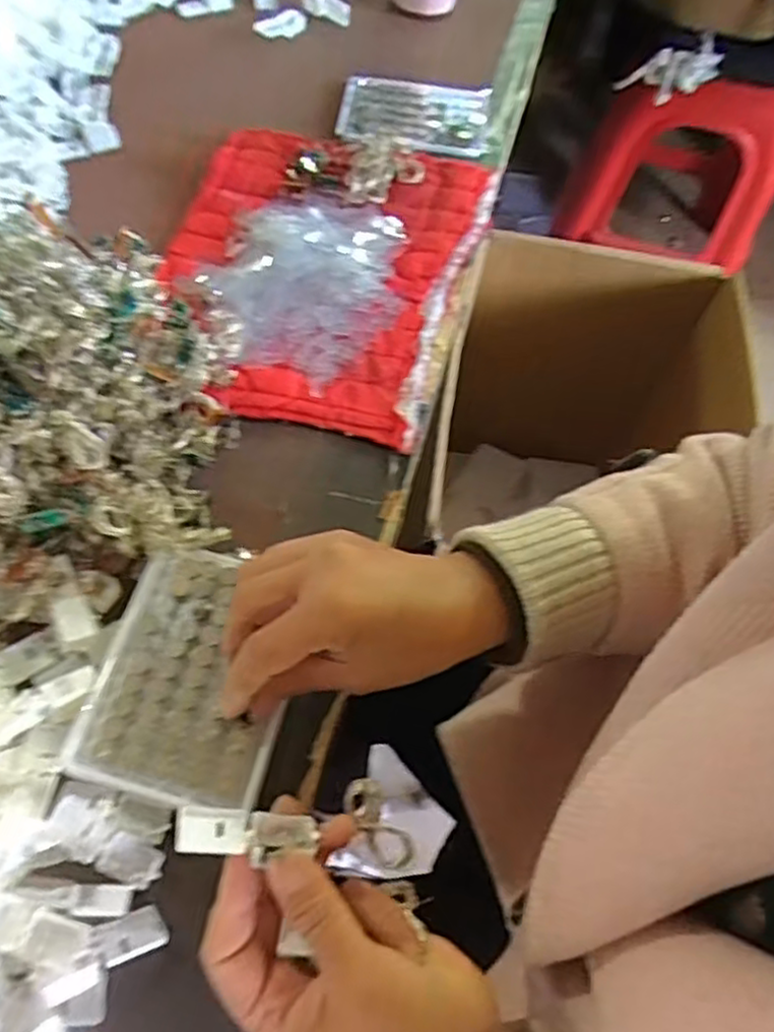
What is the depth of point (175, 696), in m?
0.366
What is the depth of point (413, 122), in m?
0.645
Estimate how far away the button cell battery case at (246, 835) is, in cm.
29.5
